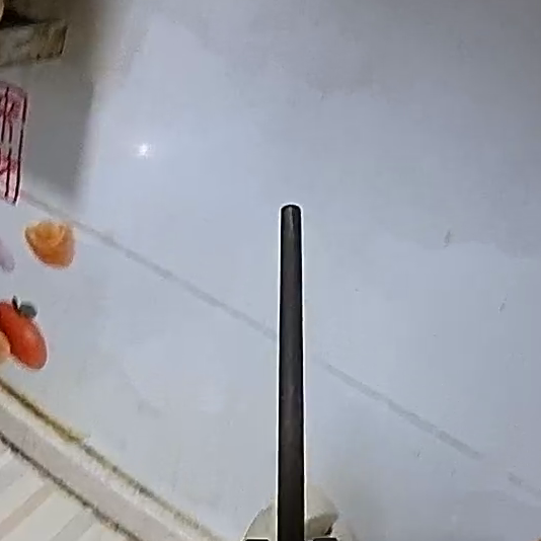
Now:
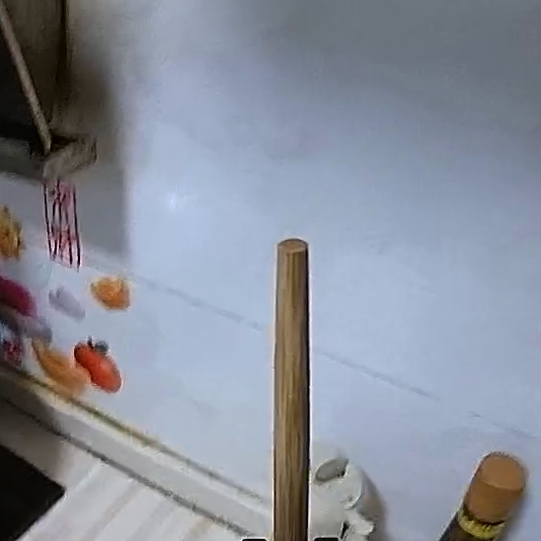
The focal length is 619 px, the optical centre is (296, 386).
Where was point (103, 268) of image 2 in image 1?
[46, 209]
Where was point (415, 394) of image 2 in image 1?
[441, 440]
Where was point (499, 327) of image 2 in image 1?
out of view
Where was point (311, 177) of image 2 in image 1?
[362, 121]
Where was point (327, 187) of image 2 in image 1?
[382, 139]
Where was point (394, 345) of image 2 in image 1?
[428, 373]
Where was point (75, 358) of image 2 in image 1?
out of view
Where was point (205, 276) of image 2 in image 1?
[179, 236]
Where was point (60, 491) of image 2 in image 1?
out of view
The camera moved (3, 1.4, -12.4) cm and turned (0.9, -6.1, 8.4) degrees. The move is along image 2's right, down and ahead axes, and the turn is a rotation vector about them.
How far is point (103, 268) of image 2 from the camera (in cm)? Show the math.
Match in image 1: (46, 209)
Lens distortion: too large to triangulate
Depth ≈ 50.8 cm
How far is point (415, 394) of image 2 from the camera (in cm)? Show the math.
Match in image 1: (441, 440)
Lens distortion: small
Without the rotation = (441, 440) rotated by (-0.9, 6.1, -8.4) degrees = (520, 424)
Disparity in x = 520 - 415 = 105 px
Pixels from centre = 520 - 296 = 224 px
Depth = (focal length · move right - pixels from centre · move ahead) / disparity = (619 · 3 - 224 · (-12.4)) / 105 = (1857 - (-2777.6)) / 105 = 4634.6 / 105 = 44.1 cm
